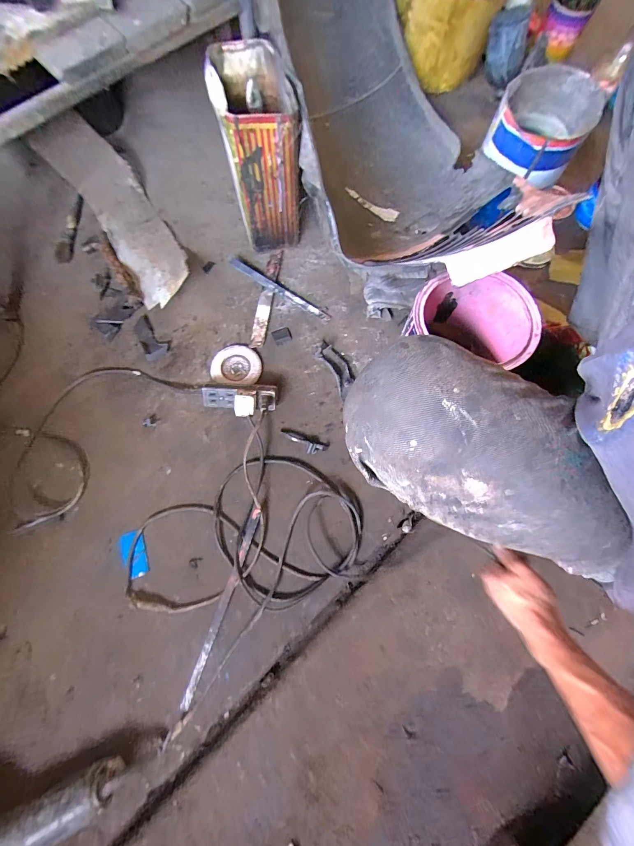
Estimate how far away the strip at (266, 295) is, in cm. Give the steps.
Opposite edges: (276, 251), (256, 349)
Real size ≈ 20.2 cm
Size in the image = √((276 - 256)² + (349 - 251)²) = 100 px
Focal length ≈ 330 px
Depth = focal length · real size / size in the image = 330 · 20.2 / 100 = 66.7 cm
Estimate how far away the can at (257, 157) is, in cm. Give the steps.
Opposite edges: (237, 40), (293, 246)
Real size ≈ 39.3 cm
Size in the image = √((293 - 237)² + (246 - 40)²) = 213 px
Depth = focal length · real size / size in the image = 330 · 39.3 / 213 = 60.9 cm
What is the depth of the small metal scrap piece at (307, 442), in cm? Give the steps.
Opposite edges: (283, 427), (323, 451)
Real size ≈ 8.2 cm
Size in the image = √((323 - 283)² + (451 - 427)²) = 47 px
Depth = focal length · real size / size in the image = 330 · 8.2 / 47 = 57.6 cm
